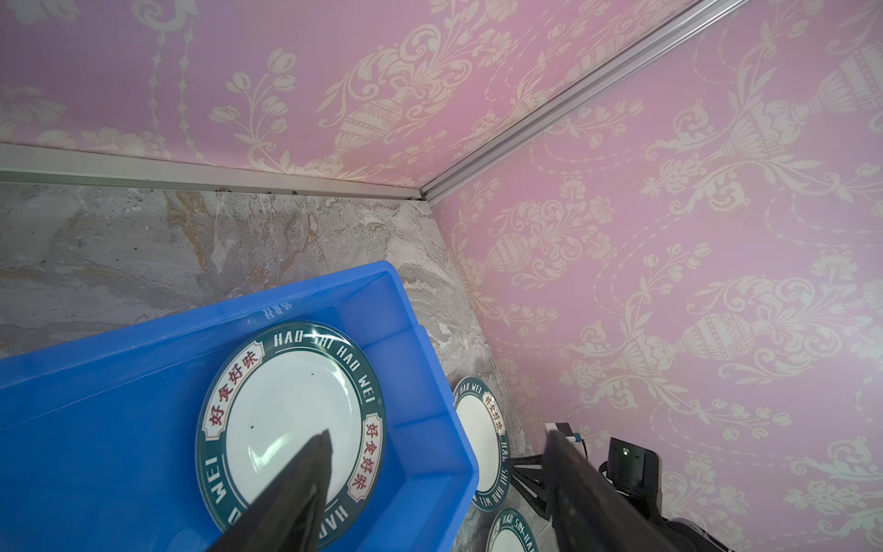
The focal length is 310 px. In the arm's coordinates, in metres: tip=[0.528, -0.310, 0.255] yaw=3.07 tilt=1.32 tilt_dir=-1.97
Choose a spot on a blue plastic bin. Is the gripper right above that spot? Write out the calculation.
Blue plastic bin: at (102, 397)
Where the gripper would land: (162, 504)
Gap right in the picture ≈ -0.057 m
Gap up in the picture ≈ 0.049 m
Picture right, in the arm's axes = (cos(yaw), sin(yaw)) = (cos(3.07), sin(3.07)) = (-0.997, 0.072)
Picture up, in the arm's axes = (-sin(yaw), cos(yaw)) = (-0.072, -0.997)
Move = gap right × picture right + gap up × picture up = -0.057 × (-0.997, 0.072) + 0.049 × (-0.072, -0.997) = (0.053, -0.053) m
New position = tip + move = (0.528, -0.310) + (0.053, -0.053) = (0.581, -0.363) m
Distance to move = √(0.053² + (-0.053)²) = 0.075 m
Lined up (within 0.02 m)? 0.075 ≥ 0.02, so no
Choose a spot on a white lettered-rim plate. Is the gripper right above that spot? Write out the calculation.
White lettered-rim plate: at (295, 386)
Where the gripper would land: (162, 504)
Gap right in the picture ≈ 0.063 m
Gap up in the picture ≈ 0.089 m
Picture right, in the arm's axes = (cos(yaw), sin(yaw)) = (cos(3.07), sin(3.07)) = (-0.997, 0.072)
Picture up, in the arm's axes = (-sin(yaw), cos(yaw)) = (-0.072, -0.997)
Move = gap right × picture right + gap up × picture up = 0.063 × (-0.997, 0.072) + 0.089 × (-0.072, -0.997) = (-0.069, -0.084) m
New position = tip + move = (0.528, -0.310) + (-0.069, -0.084) = (0.459, -0.394) m
Distance to move = √((-0.069)² + (-0.084)²) = 0.109 m
Lined up (within 0.02 m)? 0.109 ≥ 0.02, so no
